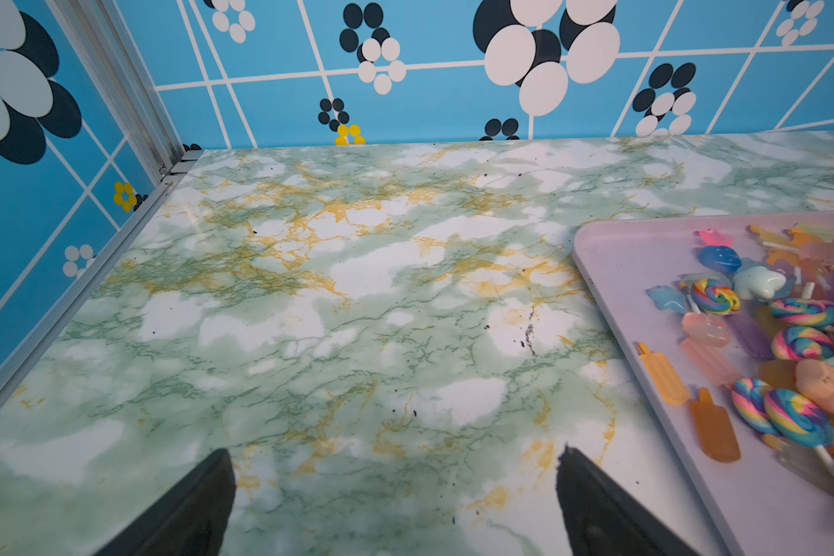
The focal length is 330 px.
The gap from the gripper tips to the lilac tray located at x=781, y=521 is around 7.5 in.
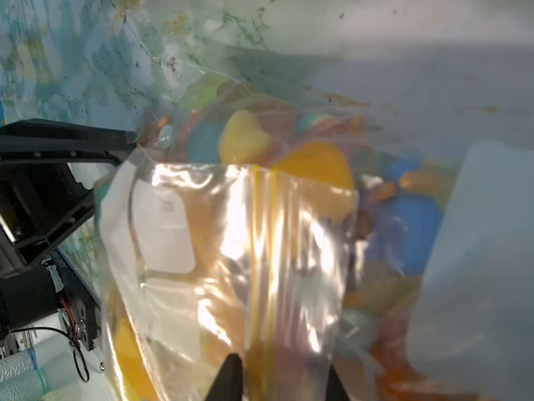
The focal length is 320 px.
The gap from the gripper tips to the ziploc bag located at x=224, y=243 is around 1.5 in.
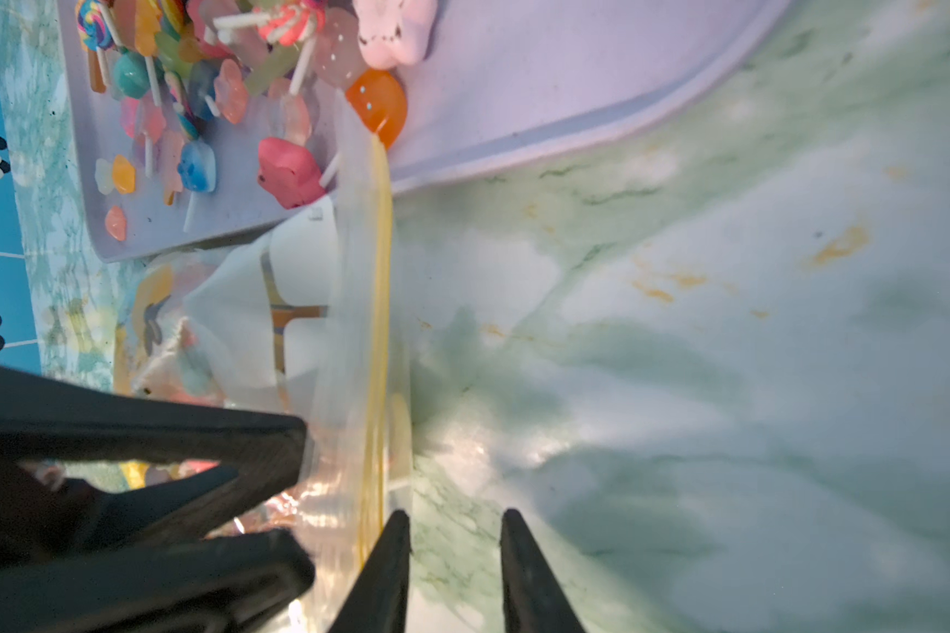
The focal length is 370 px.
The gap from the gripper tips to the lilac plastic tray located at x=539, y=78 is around 4.3 in.
